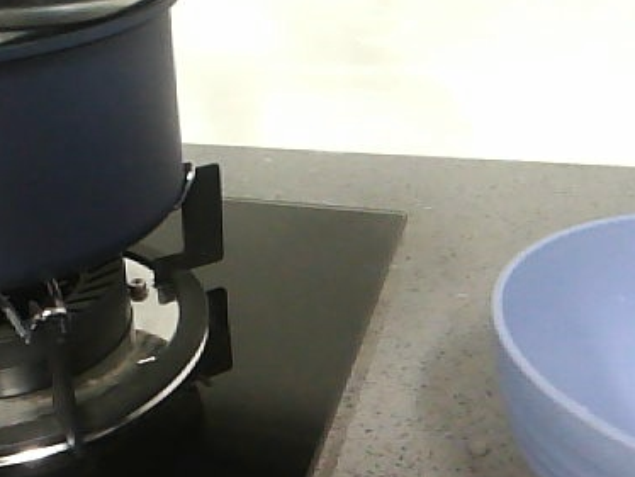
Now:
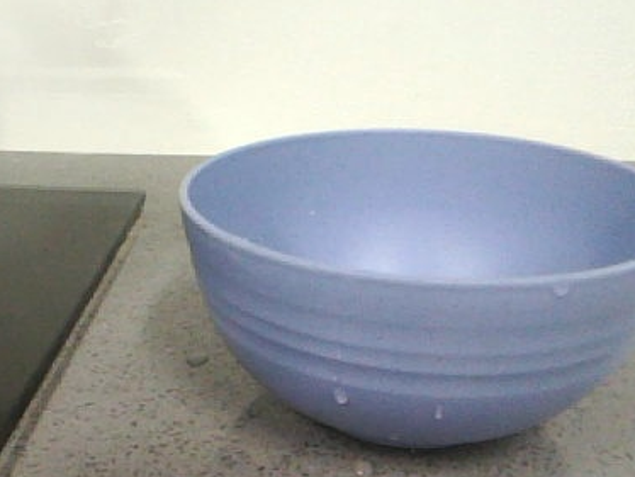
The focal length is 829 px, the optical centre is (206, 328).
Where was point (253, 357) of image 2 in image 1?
out of view
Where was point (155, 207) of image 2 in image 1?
[416, 230]
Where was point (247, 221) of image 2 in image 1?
[546, 307]
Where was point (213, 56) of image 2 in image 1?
[486, 53]
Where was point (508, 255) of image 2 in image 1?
out of view
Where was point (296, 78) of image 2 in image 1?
[581, 77]
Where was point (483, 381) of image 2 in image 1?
out of view
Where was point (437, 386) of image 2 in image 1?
out of view
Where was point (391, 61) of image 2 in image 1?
out of view
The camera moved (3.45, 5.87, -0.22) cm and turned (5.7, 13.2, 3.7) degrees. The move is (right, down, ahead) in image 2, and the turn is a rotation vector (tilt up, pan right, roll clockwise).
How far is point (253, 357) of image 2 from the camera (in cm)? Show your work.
Match in image 1: out of view, so can't triangulate
Depth ≈ 24.0 cm
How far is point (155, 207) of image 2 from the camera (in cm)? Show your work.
Match in image 1: (416, 230)
Lens distortion: small
Without the rotation = (416, 230) rotated by (-5.7, -13.2, -3.7) degrees = (216, 308)
Parallax in y = 308 - 207 = 101 px
Pixels from centre = 308 - 328 = -20 px
Depth = (focal length × move down - pixels from centre × move ahead) / parallax = (829 × 5.87 - (-20) × (-0.22)) / 101 = (4866.23 - 4.4) / 101 = 4861.83 / 101 = 48.1 cm
